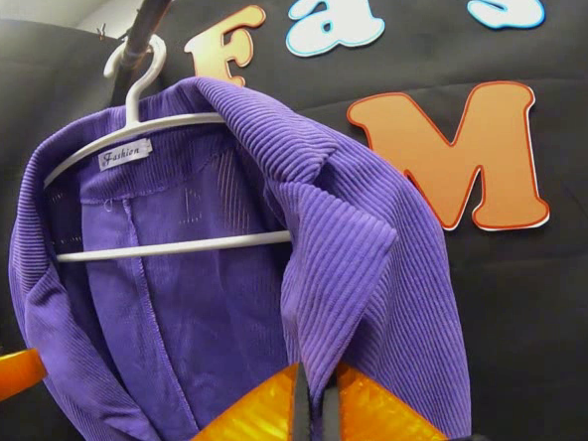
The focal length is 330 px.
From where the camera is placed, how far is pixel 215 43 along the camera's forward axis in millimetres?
651

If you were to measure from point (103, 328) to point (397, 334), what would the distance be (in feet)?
0.80

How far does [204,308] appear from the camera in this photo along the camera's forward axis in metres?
0.22

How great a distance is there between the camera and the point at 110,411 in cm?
19.8

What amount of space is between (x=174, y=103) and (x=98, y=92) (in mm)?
776

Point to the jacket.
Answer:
(186,300)

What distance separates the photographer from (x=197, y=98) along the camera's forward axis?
192mm

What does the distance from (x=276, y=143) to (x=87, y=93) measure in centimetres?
91.2

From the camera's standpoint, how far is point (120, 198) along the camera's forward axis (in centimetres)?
23.2

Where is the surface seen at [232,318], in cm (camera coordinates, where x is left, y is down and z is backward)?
(4.2, 7.4, -21.0)

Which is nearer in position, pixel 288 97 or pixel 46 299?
pixel 46 299

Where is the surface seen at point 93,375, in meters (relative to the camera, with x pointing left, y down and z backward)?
(0.166, 0.139, -0.201)

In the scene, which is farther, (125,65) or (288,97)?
(288,97)

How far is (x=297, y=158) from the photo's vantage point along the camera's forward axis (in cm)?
13.4

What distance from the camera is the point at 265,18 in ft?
1.92

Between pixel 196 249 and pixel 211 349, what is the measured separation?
0.291 ft

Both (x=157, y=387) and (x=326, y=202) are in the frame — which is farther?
(x=157, y=387)

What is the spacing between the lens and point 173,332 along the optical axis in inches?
8.96
